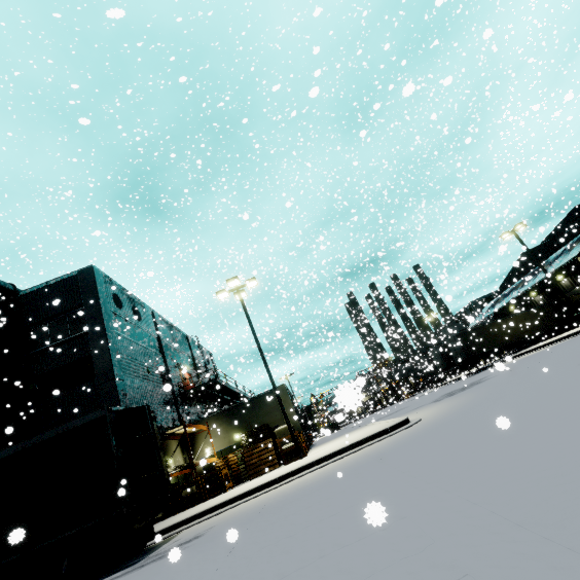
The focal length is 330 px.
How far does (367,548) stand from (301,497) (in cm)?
467

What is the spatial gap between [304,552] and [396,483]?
1760 millimetres

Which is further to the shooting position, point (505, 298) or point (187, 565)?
point (505, 298)

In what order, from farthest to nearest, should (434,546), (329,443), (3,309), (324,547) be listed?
(3,309)
(329,443)
(324,547)
(434,546)

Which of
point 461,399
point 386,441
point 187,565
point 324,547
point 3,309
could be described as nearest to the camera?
point 324,547

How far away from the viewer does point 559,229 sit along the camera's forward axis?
3639 centimetres

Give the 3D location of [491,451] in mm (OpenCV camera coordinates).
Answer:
(2531, 2061, 4023)

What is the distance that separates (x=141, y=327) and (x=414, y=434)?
21.4 meters

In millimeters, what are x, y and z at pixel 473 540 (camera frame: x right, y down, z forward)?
(1264, 1737, 2172)

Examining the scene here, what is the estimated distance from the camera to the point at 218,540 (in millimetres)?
6194

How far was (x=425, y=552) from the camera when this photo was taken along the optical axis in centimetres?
230

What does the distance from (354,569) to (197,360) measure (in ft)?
116

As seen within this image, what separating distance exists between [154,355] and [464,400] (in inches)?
827

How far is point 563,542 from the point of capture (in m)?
1.77

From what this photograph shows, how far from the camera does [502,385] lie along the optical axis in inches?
457

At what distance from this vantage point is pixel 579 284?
118ft

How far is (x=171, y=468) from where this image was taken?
20.0 meters

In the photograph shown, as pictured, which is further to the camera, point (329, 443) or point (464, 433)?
point (329, 443)

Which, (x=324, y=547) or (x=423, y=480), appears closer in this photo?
(x=324, y=547)

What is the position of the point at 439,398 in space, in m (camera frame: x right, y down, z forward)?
(9.31, 6.86, 20.10)

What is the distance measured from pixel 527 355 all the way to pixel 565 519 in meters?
29.7

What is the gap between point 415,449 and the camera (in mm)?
6490

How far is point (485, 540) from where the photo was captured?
6.91 ft
